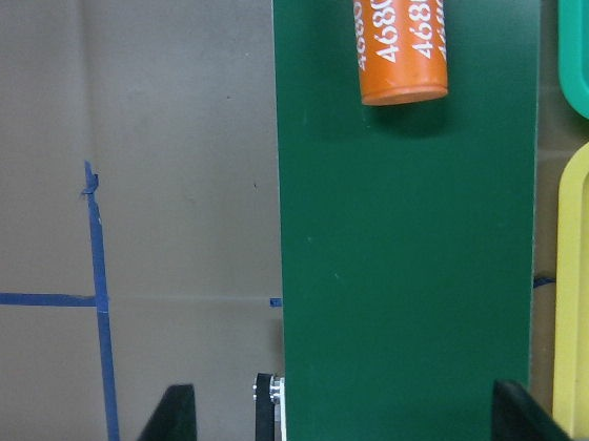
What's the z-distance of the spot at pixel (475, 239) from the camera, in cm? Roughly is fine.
28 cm
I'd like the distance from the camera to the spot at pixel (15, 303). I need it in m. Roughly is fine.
0.41 m
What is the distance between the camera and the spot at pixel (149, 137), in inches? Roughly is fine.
15 in
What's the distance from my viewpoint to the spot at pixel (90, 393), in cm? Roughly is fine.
41 cm
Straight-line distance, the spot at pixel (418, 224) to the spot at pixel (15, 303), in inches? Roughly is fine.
13 in
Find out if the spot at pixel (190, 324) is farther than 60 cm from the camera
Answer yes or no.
no
